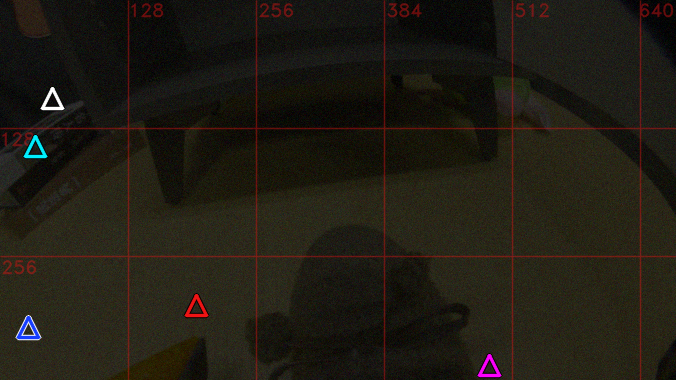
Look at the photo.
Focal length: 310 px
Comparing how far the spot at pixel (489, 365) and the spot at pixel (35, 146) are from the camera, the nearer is the spot at pixel (489, 365).
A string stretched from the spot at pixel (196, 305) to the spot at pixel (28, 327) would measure twenty centimetres.
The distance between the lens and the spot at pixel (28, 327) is fifteen centimetres.
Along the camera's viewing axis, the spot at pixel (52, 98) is forty-seven centimetres out.
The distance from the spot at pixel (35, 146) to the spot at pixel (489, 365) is fifty-five centimetres.
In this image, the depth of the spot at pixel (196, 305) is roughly nineteen centimetres.
